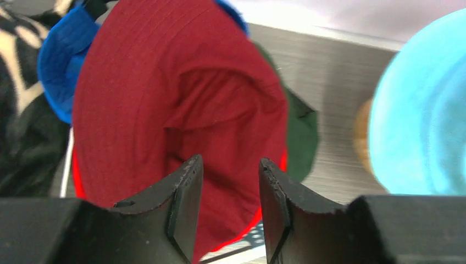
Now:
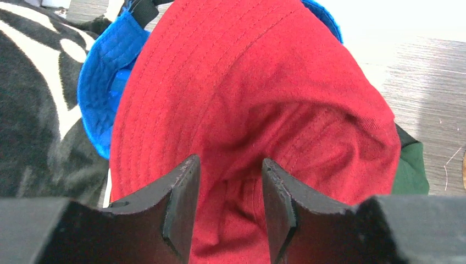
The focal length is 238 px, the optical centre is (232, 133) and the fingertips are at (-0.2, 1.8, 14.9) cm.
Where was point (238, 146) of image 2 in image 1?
[175, 105]
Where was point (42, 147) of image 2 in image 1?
[1, 121]
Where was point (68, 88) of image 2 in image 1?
[26, 69]
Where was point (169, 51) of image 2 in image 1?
[118, 36]
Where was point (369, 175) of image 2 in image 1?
[270, 123]
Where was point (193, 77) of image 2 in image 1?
[139, 54]
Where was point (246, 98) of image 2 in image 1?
[178, 68]
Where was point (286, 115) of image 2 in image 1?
[208, 80]
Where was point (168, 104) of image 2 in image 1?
[121, 74]
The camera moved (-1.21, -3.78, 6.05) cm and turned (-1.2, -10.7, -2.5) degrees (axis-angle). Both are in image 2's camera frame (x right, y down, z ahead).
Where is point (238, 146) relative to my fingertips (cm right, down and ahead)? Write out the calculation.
In image 1: (175, 105)
Lens distortion: small
Corrected for the turn = (175, 105) rotated by (1.2, 10.7, 2.5) degrees = (222, 99)
Parallax in y = 99 - 146 = -47 px
Pixels from centre = 99 - 133 = -34 px
Depth = (focal length * move down - pixels from centre * move ahead) / parallax = (238 * (-3.78) - (-34) * 6.05) / (-47) = (-899.64 - (-205.7)) / (-47) = -693.94 / (-47) = 14.8 cm
Right of the camera = (x - centre x) * depth / focal length = (238 - 232) * 14.8 / 238 = 0.4 cm
Down from the camera = (y - centre y) * depth / focal length = (146 - 133) * 14.8 / 238 = 0.8 cm
From the fingertips = (right, down, depth) - fingertips = (0.4, 0.8, 14.8) - (-0.2, 1.8, 14.9) = (0.6, -1.0, -0.1) cm
Is that point where the fingertips would close? maybe
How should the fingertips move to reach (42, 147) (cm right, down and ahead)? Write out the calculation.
In image 1: (1, 121)
Lens distortion: small
Corrected for the turn = (1, 121) rotated by (1.2, 10.7, 2.5) degrees = (75, 110)
Parallax in y = 110 - 147 = -37 px
Pixels from centre = 110 - 133 = -23 px
Depth = (focal length * move down - pixels from centre * move ahead) / parallax = (238 * (-3.78) - (-23) * 6.05) / (-37) = (-899.64 - (-139.15)) / (-37) = -760.49 / (-37) = 20.6 cm
Right of the camera: about -16.7 cm
Down from the camera: about 1.2 cm
From the fingertips = (right, down, depth) - fingertips = (-16.7, 1.2, 20.6) - (-0.2, 1.8, 14.9) = (-16.5, -0.6, 5.7) cm
Is that point where the fingertips would close? no
